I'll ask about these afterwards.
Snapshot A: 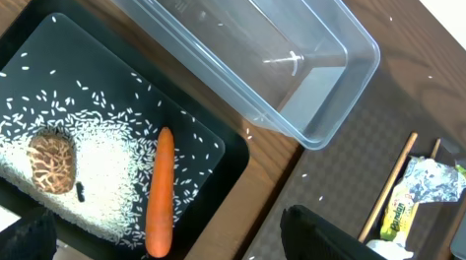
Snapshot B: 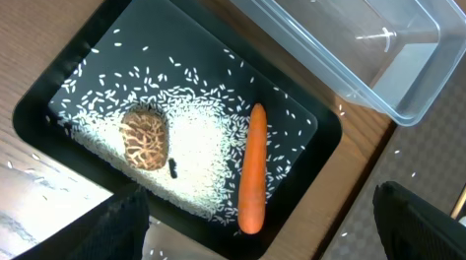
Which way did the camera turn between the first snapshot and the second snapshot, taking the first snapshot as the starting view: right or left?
Left.
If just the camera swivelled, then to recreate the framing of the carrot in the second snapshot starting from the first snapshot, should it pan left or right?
Left.
